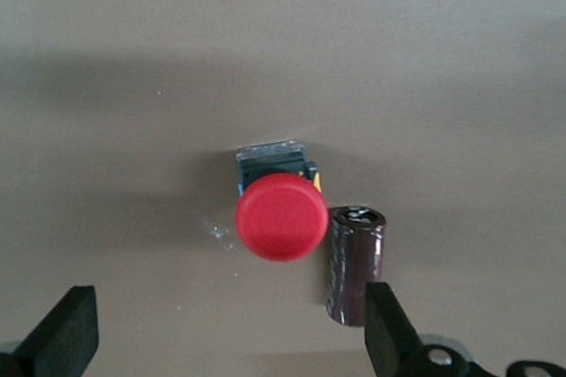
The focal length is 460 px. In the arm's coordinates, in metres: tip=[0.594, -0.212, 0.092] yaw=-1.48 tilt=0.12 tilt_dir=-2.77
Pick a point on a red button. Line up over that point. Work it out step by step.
Red button: pixel (283, 211)
Where the gripper would land: (238, 195)
Offset right in the image ~ 0.020 m
Offset up in the image ~ 0.021 m (measured parallel to the ground, though from here the point appears below the landing spot)
Image right, in the arm's axes = (cos(yaw), sin(yaw)) = (cos(-1.48), sin(-1.48)) = (0.091, -0.996)
Image up, in the arm's axes = (-sin(yaw), cos(yaw)) = (0.996, 0.091)
Move = offset right * image right + offset up * image up = 0.020 * (0.091, -0.996) + 0.021 * (0.996, 0.091) = (0.023, -0.018) m
New position = tip + move = (0.594, -0.212) + (0.023, -0.018) = (0.617, -0.230) m
Length of the move = sqrt(0.023**2 + (-0.018)**2) = 0.029 m
Lined up to begin with (within 0.02 m)? 0.029 >= 0.02, so no
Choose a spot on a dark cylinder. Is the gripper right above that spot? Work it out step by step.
Dark cylinder: pixel (358, 228)
Where the gripper would land: (238, 195)
Offset right in the image ~ 0.064 m
Offset up in the image ~ -0.012 m
Image right, in the arm's axes = (cos(yaw), sin(yaw)) = (cos(-1.48), sin(-1.48)) = (0.091, -0.996)
Image up, in the arm's axes = (-sin(yaw), cos(yaw)) = (0.996, 0.091)
Move = offset right * image right + offset up * image up = 0.064 * (0.091, -0.996) + (-0.012) * (0.996, 0.091) = (-0.006, -0.065) m
New position = tip + move = (0.594, -0.212) + (-0.006, -0.065) = (0.588, -0.277) m
Length of the move = sqrt((-0.006)**2 + (-0.065)**2) = 0.065 m
Lined up (within 0.02 m)? 0.065 >= 0.02, so no
